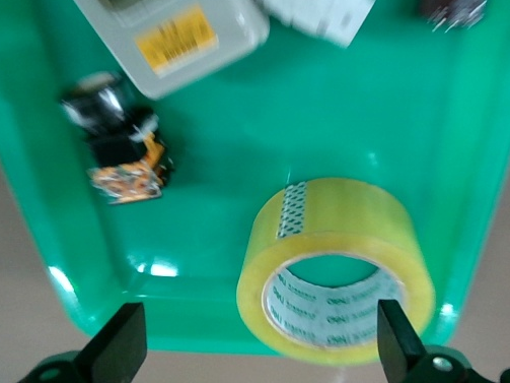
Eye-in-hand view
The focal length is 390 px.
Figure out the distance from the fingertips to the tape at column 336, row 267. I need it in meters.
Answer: 0.115m.
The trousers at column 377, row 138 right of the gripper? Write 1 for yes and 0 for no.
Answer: I don't see the trousers anywhere in the frame.
